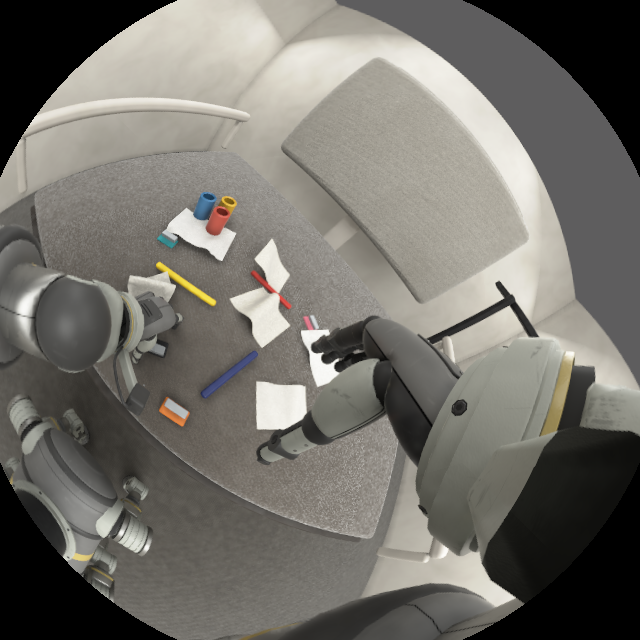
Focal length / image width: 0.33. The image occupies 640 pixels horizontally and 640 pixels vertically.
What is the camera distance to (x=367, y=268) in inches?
78.62

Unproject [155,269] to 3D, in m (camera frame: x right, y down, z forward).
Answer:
(-0.316, -0.097, 0.311)

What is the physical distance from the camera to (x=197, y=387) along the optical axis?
291 millimetres

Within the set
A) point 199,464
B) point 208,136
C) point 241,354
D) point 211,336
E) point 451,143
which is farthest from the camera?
point 208,136

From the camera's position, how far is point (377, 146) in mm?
842

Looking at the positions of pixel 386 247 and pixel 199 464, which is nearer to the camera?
pixel 199 464

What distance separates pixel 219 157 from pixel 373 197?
2.706ft

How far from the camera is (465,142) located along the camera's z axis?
0.633 metres

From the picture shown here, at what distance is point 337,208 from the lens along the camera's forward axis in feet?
5.766

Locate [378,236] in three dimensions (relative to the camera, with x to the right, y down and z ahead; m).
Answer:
(0.347, -0.495, 1.152)

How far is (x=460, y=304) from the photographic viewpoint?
180.3 centimetres

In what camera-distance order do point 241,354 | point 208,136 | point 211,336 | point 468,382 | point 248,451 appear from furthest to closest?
point 208,136, point 241,354, point 211,336, point 248,451, point 468,382

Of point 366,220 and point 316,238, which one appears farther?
point 366,220

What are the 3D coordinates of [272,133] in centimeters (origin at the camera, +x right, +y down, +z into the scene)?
(-46.6, -183.1, 146.4)

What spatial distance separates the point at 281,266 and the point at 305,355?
0.244 metres

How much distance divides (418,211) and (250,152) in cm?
184.6

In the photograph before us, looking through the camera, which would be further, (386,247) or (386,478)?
(386,247)

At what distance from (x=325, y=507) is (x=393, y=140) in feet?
4.851

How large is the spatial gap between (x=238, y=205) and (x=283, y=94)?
6.270 ft

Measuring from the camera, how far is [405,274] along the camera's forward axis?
4.004ft

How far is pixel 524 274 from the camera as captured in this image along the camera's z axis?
1326mm

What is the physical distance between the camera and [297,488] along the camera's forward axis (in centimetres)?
31.1

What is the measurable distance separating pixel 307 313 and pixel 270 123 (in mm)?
2145
